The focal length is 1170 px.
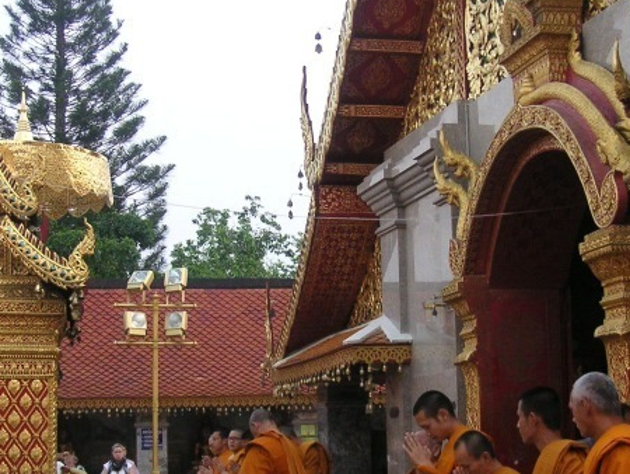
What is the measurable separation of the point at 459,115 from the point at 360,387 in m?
4.86

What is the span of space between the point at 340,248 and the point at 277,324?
7.33m

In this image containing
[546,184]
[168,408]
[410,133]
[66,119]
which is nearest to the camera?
[546,184]

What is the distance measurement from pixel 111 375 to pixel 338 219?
8.34 meters

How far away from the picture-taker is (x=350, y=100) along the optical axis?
37.7ft

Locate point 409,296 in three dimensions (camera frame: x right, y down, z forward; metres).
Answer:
(0.88, 0.56, 10.87)

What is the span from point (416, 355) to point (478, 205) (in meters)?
2.21

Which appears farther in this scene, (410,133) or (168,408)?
(168,408)

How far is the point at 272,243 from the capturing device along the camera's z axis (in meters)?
35.4

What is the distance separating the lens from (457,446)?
18.4 feet

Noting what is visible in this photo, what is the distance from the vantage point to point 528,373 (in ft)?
29.3

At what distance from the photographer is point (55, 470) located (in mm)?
11786

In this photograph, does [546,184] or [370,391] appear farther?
[370,391]

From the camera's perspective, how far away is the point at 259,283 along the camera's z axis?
78.3 feet

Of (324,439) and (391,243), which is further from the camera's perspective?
(324,439)

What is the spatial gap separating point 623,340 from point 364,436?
7.49m

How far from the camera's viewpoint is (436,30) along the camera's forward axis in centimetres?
1101

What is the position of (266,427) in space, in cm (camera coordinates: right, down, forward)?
(-34, 134, 819)

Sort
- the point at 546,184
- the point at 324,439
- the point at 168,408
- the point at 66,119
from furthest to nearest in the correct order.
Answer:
the point at 66,119 → the point at 168,408 → the point at 324,439 → the point at 546,184

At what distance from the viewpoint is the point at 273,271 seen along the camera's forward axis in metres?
34.9

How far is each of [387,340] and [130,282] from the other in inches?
196

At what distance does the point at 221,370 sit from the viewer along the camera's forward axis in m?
19.9

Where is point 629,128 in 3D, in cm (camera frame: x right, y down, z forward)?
(182, -62, 685)
